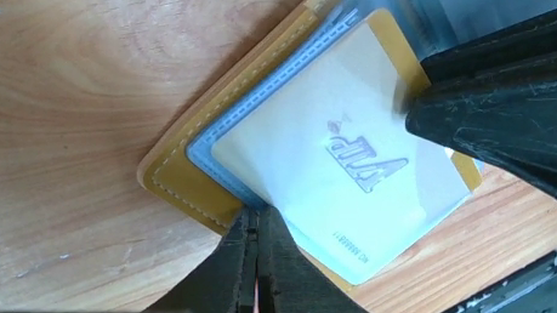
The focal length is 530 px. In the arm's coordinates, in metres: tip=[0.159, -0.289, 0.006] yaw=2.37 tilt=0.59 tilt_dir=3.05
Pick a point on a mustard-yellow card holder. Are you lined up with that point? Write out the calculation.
Mustard-yellow card holder: pixel (183, 182)
Going straight down, the gripper lands at: (249, 206)
Offset right in the picture ≈ -0.020 m
Offset up in the picture ≈ 0.017 m
Picture right, in the arm's axes = (cos(yaw), sin(yaw)) = (cos(2.37), sin(2.37)) = (-0.717, 0.697)
Picture up, in the arm's axes = (-sin(yaw), cos(yaw)) = (-0.697, -0.717)
Move = offset right × picture right + offset up × picture up = -0.020 × (-0.717, 0.697) + 0.017 × (-0.697, -0.717) = (0.002, -0.026) m
Target = tip + move = (0.159, -0.289) + (0.002, -0.026) = (0.161, -0.315) m
Length of the move = √(0.002² + (-0.026)²) = 0.026 m
Lined up (within 0.02 m)? 0.026 ≥ 0.02, so no
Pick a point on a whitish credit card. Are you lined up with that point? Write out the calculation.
Whitish credit card: pixel (344, 185)
Going straight down, the gripper lands at: (249, 206)
Offset right in the picture ≈ 0.026 m
Offset up in the picture ≈ 0.007 m
Picture right, in the arm's axes = (cos(yaw), sin(yaw)) = (cos(2.37), sin(2.37)) = (-0.717, 0.697)
Picture up, in the arm's axes = (-sin(yaw), cos(yaw)) = (-0.697, -0.717)
Move = offset right × picture right + offset up × picture up = 0.026 × (-0.717, 0.697) + 0.007 × (-0.697, -0.717) = (-0.024, 0.013) m
Target = tip + move = (0.159, -0.289) + (-0.024, 0.013) = (0.135, -0.276) m
Length of the move = √((-0.024)² + 0.013²) = 0.027 m
Lined up (within 0.02 m)? 0.027 ≥ 0.02, so no
